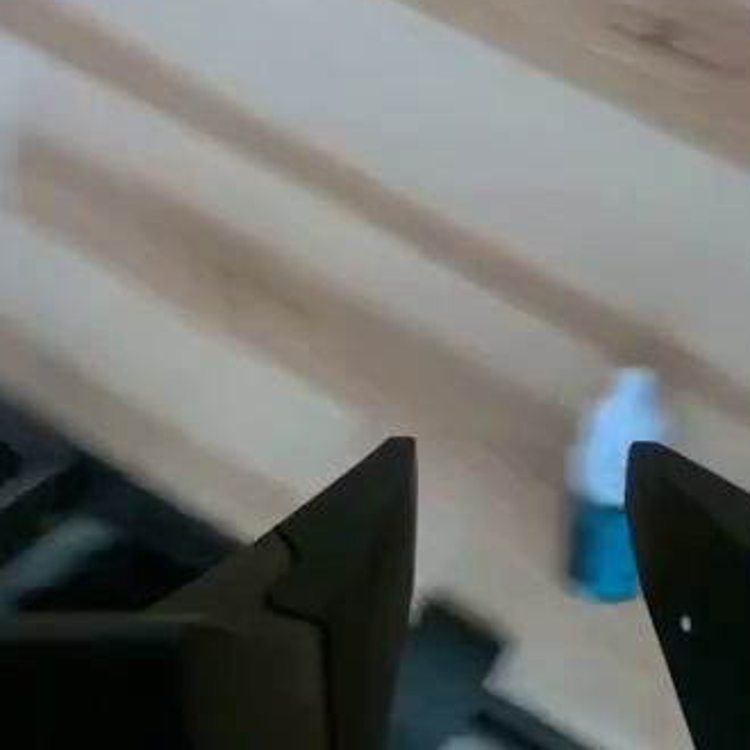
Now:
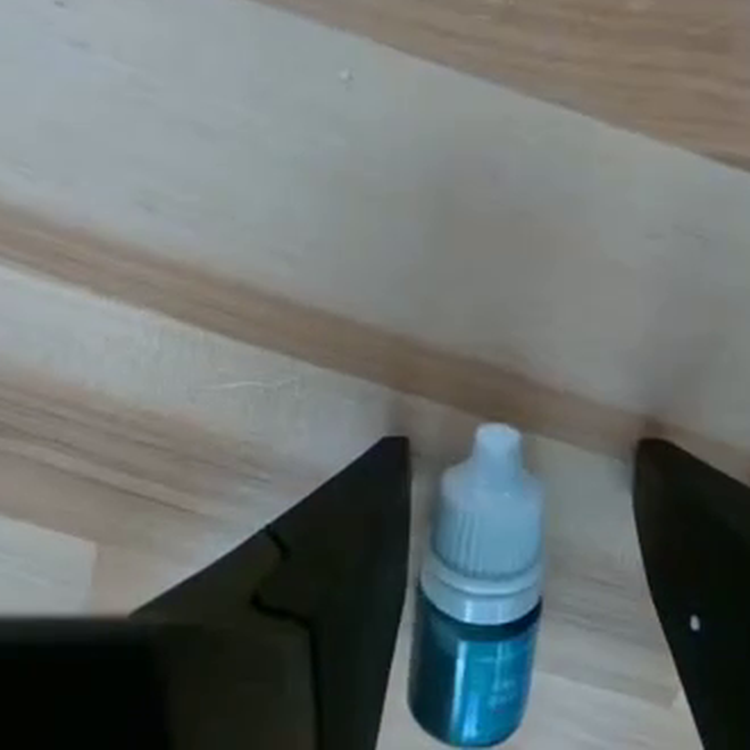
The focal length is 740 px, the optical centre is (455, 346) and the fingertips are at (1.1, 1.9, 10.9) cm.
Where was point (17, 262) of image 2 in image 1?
[382, 227]
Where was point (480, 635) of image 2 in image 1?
[613, 514]
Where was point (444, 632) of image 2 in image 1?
[588, 512]
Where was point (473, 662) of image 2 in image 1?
[613, 532]
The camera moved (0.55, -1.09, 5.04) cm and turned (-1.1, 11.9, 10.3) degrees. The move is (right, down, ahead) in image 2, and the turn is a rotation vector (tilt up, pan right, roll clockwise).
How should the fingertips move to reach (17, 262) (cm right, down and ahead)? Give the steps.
Same point in image 1: (382, 227)
Lens distortion: small
With the camera's turn undone = (382, 227) rotated by (1.1, -11.9, -10.3) degrees = (199, 237)
Disparity in x = 199 − 17 = 182 px
Pixels from centre = 199 − 455 = -256 px
Depth = (focal length × move right − pixels from centre × move ahead) ÷ disparity = (740 × 0.55 − (-256) × 5.04) ÷ 182 = (407 − (-1290.24)) ÷ 182 = 1697.24 ÷ 182 = 9.3 cm
Right of the camera = (x − centre x) × depth ÷ focal length = (17 − 455) × 9.3 ÷ 740 = -5.5 cm
Down from the camera = (y − centre y) × depth ÷ focal length = (262 − 346) × 9.3 ÷ 740 = -1.1 cm
From the fingertips = (right, down, depth) − fingertips = (-5.5, -1.1, 9.3) − (1.1, 1.9, 10.9) = (-6.6, -3.0, -1.6) cm
Is that point where the fingertips would close? no
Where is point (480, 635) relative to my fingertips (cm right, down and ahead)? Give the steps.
Same point in image 1: (613, 514)
Lens distortion: small
With the camera's turn undone = (613, 514) rotated by (1.1, -11.9, -10.3) degrees = (483, 479)
Disparity in y = 479 − 635 = -156 px
Pixels from centre = 479 − 346 = 133 px
Depth = (focal length × move down − pixels from centre × move ahead) ÷ disparity = (740 × (-1.09) − 133 × 5.04) ÷ (-156) = (-806.6 − 670.32) ÷ (-156) = -1476.92 ÷ (-156) = 9.5 cm
Right of the camera = (x − centre x) × depth ÷ focal length = (480 − 455) × 9.5 ÷ 740 = 0.3 cm
Down from the camera = (y − centre y) × depth ÷ focal length = (635 − 346) × 9.5 ÷ 740 = 3.7 cm
From the fingertips = (right, down, depth) − fingertips = (0.3, 3.7, 9.5) − (1.1, 1.9, 10.9) = (-0.8, 1.8, -1.4) cm
Is that point where the fingertips would close? maybe
